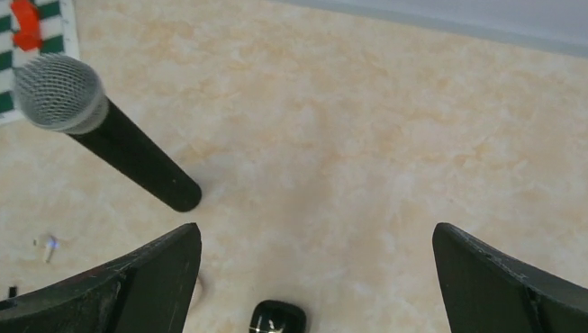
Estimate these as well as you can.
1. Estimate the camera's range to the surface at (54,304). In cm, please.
8 centimetres
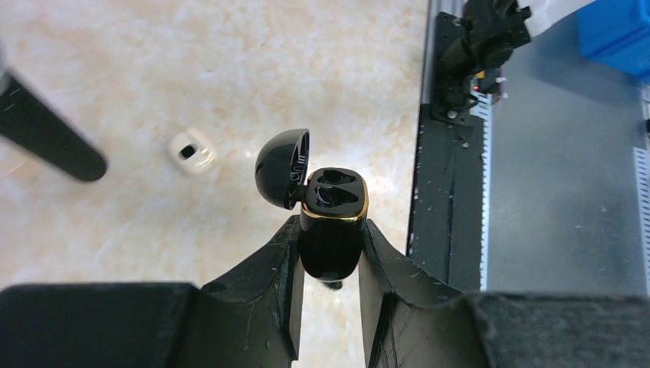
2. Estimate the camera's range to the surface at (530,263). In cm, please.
51 centimetres
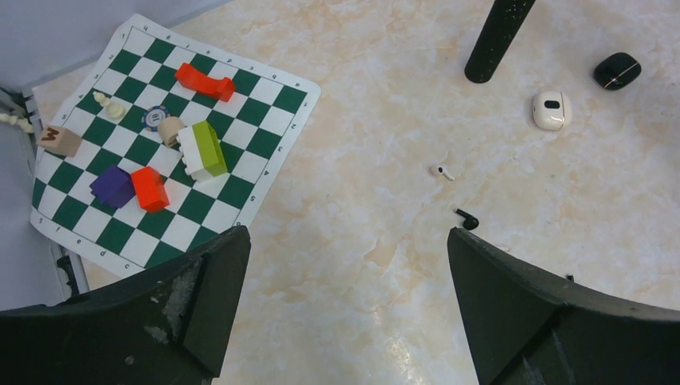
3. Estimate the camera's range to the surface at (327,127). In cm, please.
47 centimetres
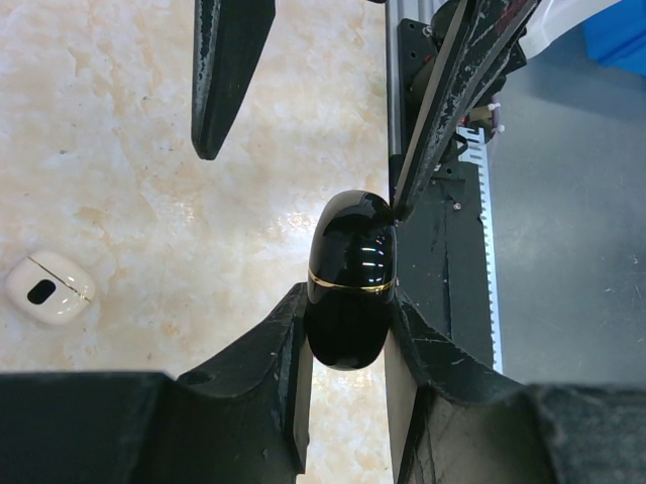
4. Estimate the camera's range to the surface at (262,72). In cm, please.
45 centimetres
